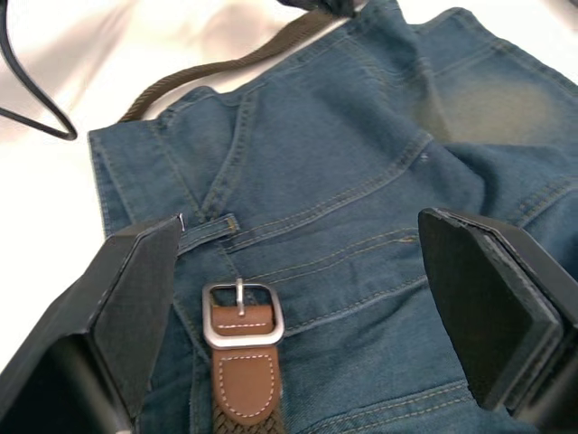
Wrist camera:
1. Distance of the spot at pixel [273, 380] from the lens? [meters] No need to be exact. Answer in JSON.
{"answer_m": 0.15}
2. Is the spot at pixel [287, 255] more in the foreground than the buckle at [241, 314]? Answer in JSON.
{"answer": false}
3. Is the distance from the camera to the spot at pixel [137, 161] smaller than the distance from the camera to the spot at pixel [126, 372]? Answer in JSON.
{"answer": false}
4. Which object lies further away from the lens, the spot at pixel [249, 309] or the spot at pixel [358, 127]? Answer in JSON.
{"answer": "spot at pixel [358, 127]"}
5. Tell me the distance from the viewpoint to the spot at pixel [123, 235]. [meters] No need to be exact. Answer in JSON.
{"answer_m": 0.08}
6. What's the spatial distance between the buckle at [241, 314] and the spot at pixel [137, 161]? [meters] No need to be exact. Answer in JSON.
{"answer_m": 0.13}
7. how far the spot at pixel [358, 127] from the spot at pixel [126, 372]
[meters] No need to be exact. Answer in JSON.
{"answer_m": 0.22}
